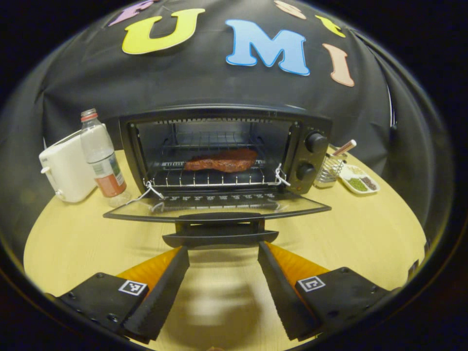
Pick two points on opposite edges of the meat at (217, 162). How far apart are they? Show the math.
Physical size: about 18.5 cm
Endpoints: (183, 168), (256, 157)
Size in the image = sqrt((256 - 183)^2 + (168 - 157)^2) = 74 px
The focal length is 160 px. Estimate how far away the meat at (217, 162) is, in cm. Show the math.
Distance from the camera = focal length * physical size / size in the image = 160 * 18.5 / 74 = 40.0 cm
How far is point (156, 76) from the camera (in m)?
0.427
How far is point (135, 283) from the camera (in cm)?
6.6
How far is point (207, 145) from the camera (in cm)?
46.2
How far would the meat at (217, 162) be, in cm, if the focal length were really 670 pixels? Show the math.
Distance from the camera = focal length * physical size / size in the image = 670 * 18.5 / 74 = 167.5 cm
